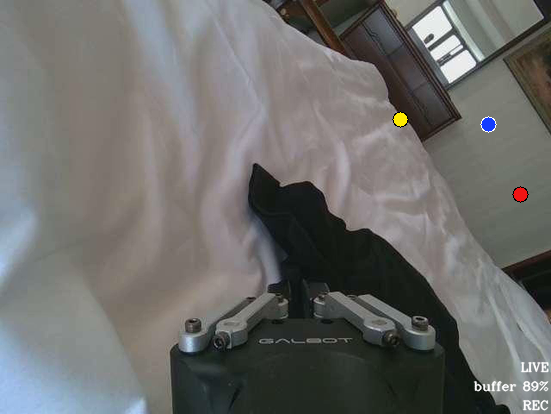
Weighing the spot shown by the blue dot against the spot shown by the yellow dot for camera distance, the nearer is the spot shown by the yellow dot.
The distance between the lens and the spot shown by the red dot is 3.11 m.
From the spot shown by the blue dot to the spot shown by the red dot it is 0.72 m.
